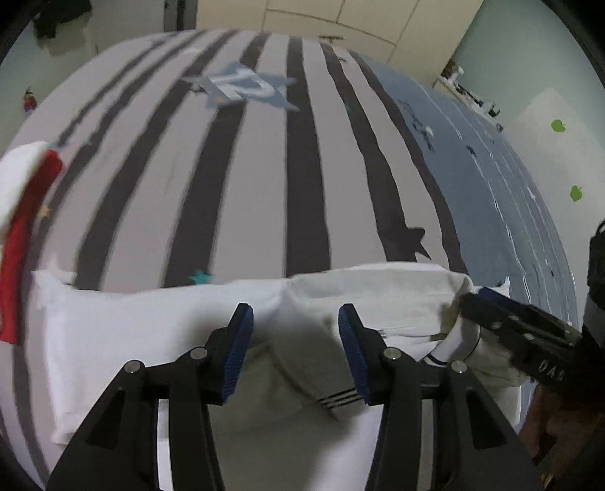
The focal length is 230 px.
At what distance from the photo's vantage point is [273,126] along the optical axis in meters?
0.309

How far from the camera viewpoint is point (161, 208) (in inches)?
8.50

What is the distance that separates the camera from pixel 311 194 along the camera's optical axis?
0.874ft

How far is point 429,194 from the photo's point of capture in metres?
0.332

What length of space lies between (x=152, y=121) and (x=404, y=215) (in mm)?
407

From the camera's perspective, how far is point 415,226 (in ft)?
0.943

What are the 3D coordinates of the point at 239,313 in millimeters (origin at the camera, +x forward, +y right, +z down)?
(102, -27, 31)

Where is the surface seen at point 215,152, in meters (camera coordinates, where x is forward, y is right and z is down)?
(0.264, -0.104, -0.120)

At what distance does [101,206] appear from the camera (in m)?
0.198

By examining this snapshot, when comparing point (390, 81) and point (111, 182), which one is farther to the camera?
point (390, 81)

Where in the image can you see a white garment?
(159, 325)

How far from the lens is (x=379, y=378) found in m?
0.065

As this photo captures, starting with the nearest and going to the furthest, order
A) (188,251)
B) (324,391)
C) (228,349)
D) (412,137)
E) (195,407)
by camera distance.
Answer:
(195,407)
(228,349)
(324,391)
(188,251)
(412,137)

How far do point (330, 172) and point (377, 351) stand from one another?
25.4cm

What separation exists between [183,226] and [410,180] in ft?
1.089

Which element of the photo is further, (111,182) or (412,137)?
(412,137)

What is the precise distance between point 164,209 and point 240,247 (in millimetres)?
96

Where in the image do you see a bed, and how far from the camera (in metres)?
(265,181), 0.259 metres

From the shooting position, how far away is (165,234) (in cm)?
20.6
